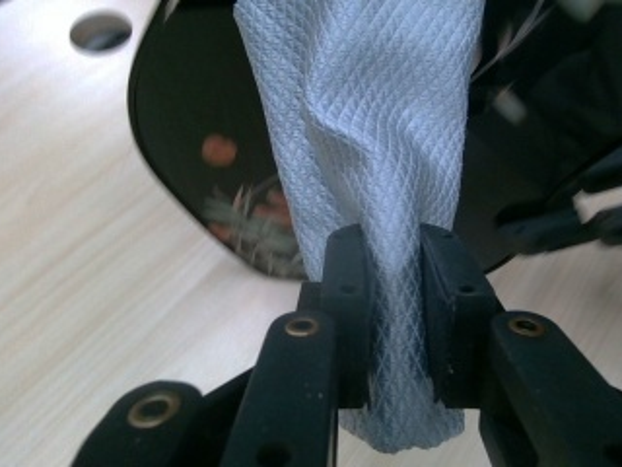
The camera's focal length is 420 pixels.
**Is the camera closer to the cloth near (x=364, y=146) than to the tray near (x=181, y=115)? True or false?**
True.

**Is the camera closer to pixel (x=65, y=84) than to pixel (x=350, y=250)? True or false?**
False.

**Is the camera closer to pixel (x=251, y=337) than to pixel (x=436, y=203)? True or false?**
False.

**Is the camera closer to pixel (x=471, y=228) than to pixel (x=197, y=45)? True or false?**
False.

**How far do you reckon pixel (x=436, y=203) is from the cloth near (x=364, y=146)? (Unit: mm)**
24 millimeters.

